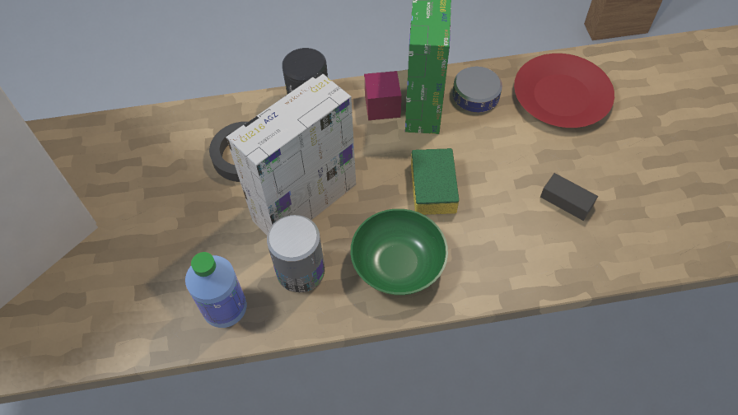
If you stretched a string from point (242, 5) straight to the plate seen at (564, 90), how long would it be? 163.2 centimeters
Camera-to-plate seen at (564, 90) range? 120.6 centimeters
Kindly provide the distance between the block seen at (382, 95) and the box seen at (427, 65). 13.3 centimeters
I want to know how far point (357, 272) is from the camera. 97.7 centimeters
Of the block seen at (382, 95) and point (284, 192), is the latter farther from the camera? No
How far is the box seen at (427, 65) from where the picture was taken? 102.2 centimeters
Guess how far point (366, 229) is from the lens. 103.0 centimeters
